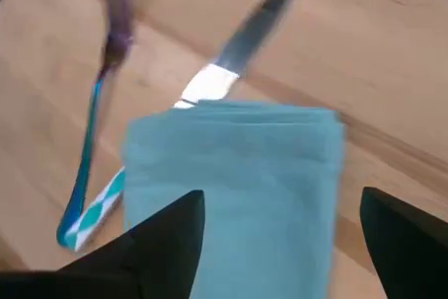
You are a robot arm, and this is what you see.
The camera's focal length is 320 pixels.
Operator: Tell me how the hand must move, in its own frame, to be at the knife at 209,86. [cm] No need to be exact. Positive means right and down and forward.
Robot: [-3, -2, 8]
